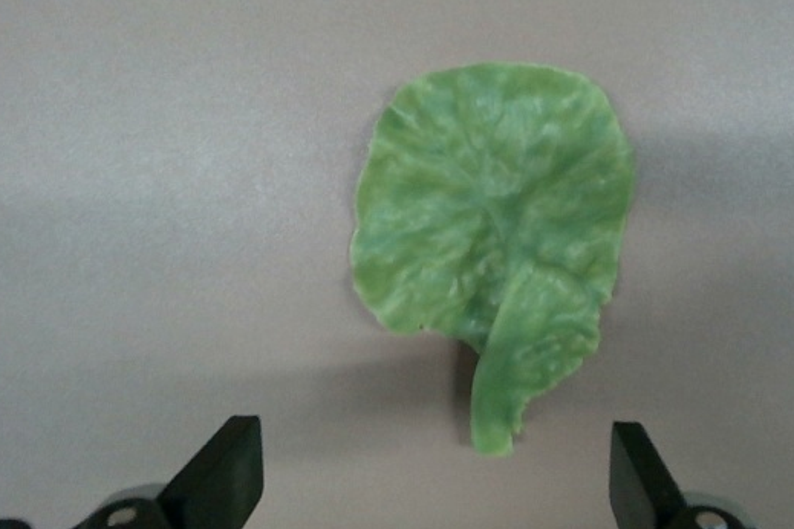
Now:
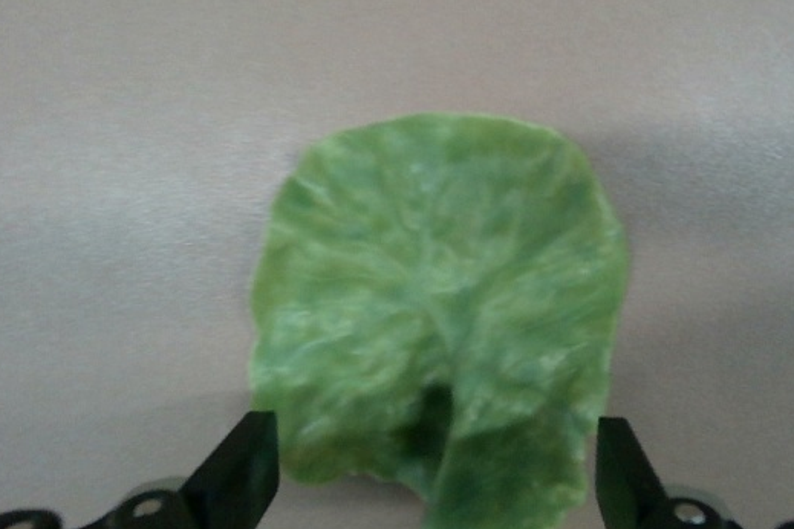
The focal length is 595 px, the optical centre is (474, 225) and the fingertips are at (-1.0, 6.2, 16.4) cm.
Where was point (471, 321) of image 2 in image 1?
[518, 217]
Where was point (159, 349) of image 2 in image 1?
[283, 235]
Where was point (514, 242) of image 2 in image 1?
[551, 160]
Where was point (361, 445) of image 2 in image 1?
[434, 307]
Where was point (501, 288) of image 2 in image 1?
[540, 193]
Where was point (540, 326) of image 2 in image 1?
[568, 223]
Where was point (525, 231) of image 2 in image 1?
[559, 152]
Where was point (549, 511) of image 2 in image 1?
[571, 356]
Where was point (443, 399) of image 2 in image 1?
[495, 275]
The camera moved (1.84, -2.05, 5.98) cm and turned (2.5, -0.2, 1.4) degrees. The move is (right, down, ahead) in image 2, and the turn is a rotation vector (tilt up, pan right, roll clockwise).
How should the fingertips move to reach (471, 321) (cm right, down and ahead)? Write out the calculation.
Same point in image 1: (518, 217)
Lens distortion: small
Corrected for the turn = (518, 217) rotated by (-2.5, 0.2, -1.4) degrees = (520, 242)
Parallax in y = 242 - 321 = -79 px
Pixels from centre = 242 - 225 = 17 px
Depth = (focal length * move down - pixels from centre * move ahead) / parallax = (595 * (-2.05) - 17 * 5.98) / (-79) = (-1219.75 - 101.66) / (-79) = -1321.41 / (-79) = 16.7 cm
Right of the camera = (x - centre x) * depth / focal length = (471 - 474) * 16.7 / 595 = -0.1 cm
Down from the camera = (y - centre y) * depth / focal length = (321 - 225) * 16.7 / 595 = 2.7 cm
Offset = (right, down, depth) - fingertips = (-0.1, 2.7, 16.7) - (-1.0, 6.2, 16.4) = (0.9, -3.5, 0.3) cm
Between the fingers? no
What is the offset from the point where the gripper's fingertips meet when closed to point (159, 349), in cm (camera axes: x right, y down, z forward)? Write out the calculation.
Same point in image 1: (283, 235)
Lens distortion: small
Corrected for the turn = (283, 235) rotated by (-2.5, 0.2, -1.4) degrees = (286, 266)
Parallax in x = 286 - 159 = 127 px
Pixels from centre = 286 - 474 = -188 px
Depth = (focal length * move right - pixels from centre * move ahead) / parallax = (595 * 1.84 - (-188) * 5.98) / 127 = (1094.8 - (-1124.24)) / 127 = 2219.04 / 127 = 17.5 cm
Right of the camera = (x - centre x) * depth / focal length = (159 - 474) * 17.5 / 595 = -9.3 cm
Down from the camera = (y - centre y) * depth / focal length = (349 - 225) * 17.5 / 595 = 3.6 cm
Offset = (right, down, depth) - fingertips = (-9.3, 3.6, 17.5) - (-1.0, 6.2, 16.4) = (-8.3, -2.6, 1.1) cm
Between the fingers? no
